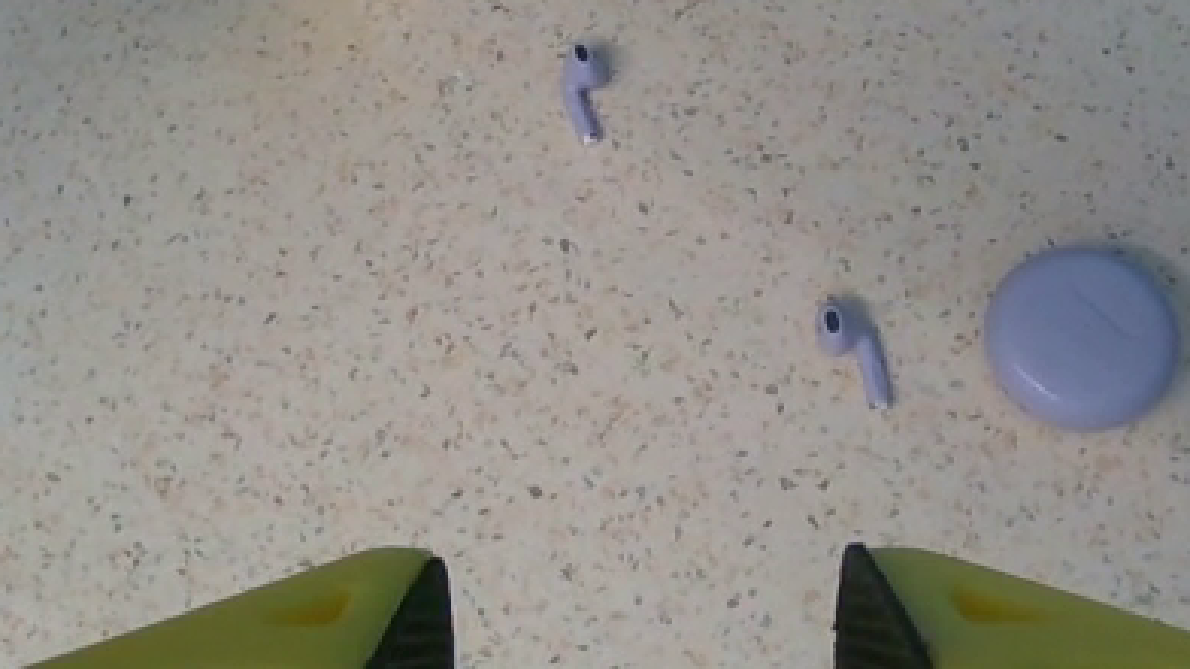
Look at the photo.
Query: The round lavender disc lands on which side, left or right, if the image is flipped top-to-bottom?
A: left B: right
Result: B: right
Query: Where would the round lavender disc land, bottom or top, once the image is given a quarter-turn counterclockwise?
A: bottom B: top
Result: B: top
